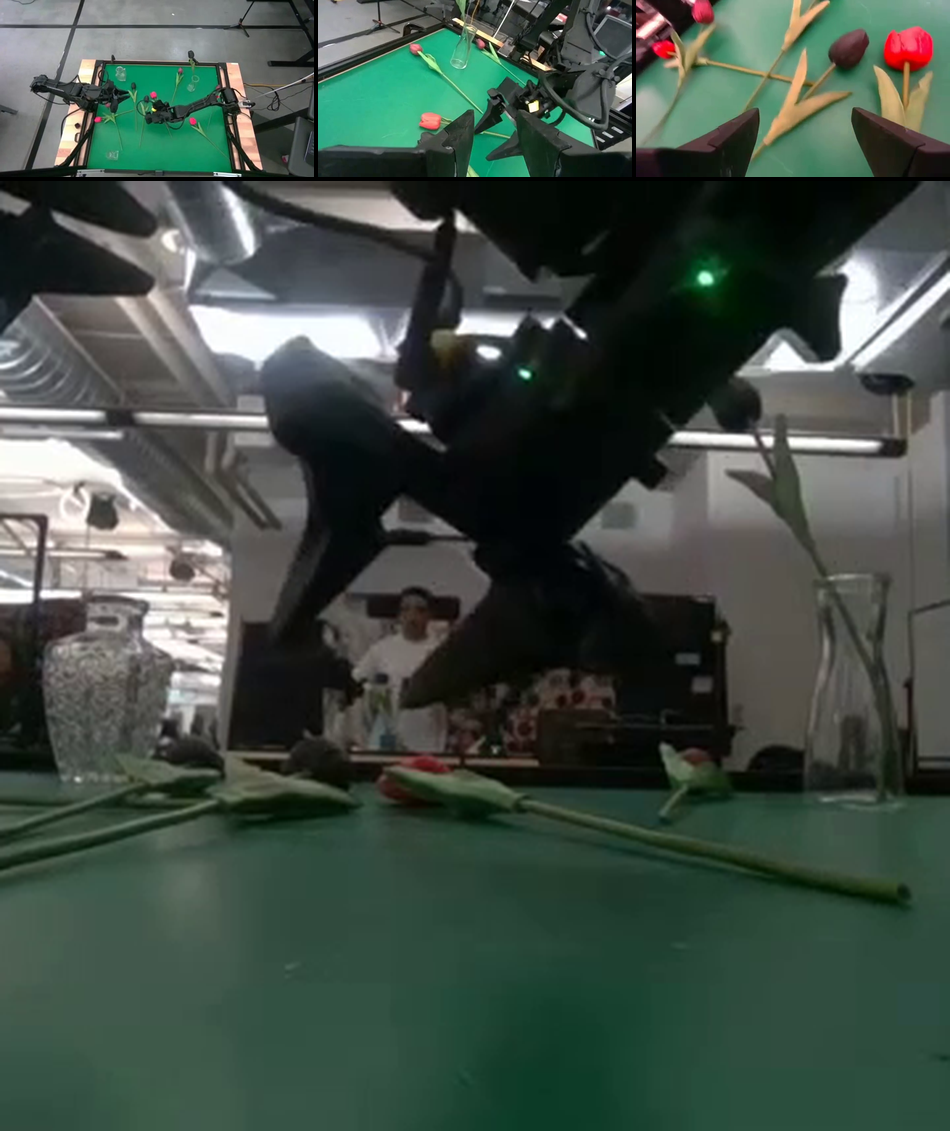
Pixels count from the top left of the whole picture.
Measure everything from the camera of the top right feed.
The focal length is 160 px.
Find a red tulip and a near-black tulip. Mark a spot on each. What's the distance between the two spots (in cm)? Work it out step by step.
Red tulip: at (909, 46), depth ≈ 14.5 cm
Near-black tulip: at (848, 47), depth ≈ 15.9 cm
Gap across the image ≈ 5.1 cm
Depth gap = 15.9 - 14.5 = 1.4 cm
Distance = √(gap across the image² + depth gap²) = √(5.1² + 1.4²) = 5.3 cm
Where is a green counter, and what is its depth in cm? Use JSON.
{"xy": [832, 147], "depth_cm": 14.8}
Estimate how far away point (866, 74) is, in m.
0.17
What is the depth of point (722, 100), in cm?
22.1
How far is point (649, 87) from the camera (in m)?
0.30
